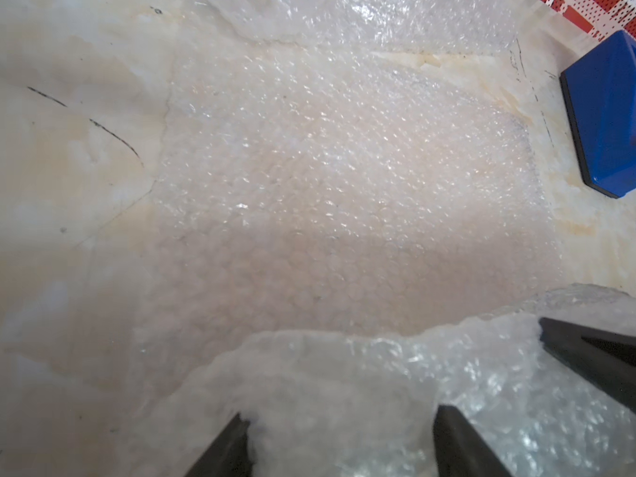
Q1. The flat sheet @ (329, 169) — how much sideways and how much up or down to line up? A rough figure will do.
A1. 1cm to the left; 4cm up

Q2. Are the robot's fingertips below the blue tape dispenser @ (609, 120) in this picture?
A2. yes

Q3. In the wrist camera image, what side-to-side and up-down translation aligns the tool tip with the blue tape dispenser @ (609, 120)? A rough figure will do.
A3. 27cm to the right; 5cm up

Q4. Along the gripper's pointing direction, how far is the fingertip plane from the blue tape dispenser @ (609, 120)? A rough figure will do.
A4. 28cm

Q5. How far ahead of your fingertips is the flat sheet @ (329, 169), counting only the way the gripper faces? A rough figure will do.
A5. 13cm

